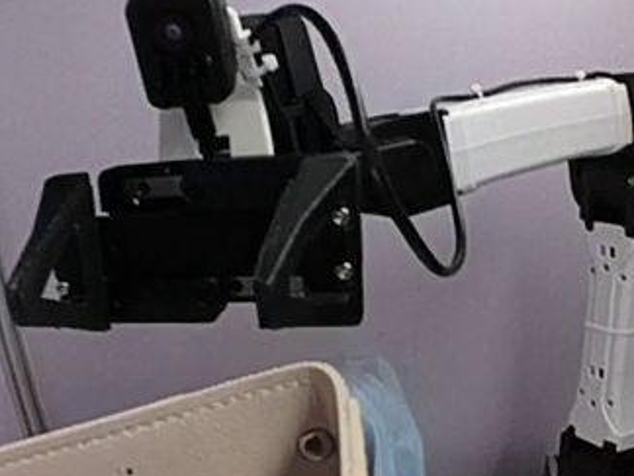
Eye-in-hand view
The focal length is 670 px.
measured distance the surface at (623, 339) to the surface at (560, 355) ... 11 inches.
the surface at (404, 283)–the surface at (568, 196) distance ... 9 inches.
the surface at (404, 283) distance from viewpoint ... 31 inches.
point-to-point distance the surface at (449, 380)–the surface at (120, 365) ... 18 inches.
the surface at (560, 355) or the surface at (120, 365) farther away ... The surface at (120, 365).
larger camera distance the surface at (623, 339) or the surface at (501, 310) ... The surface at (501, 310).
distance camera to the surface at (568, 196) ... 28 inches.
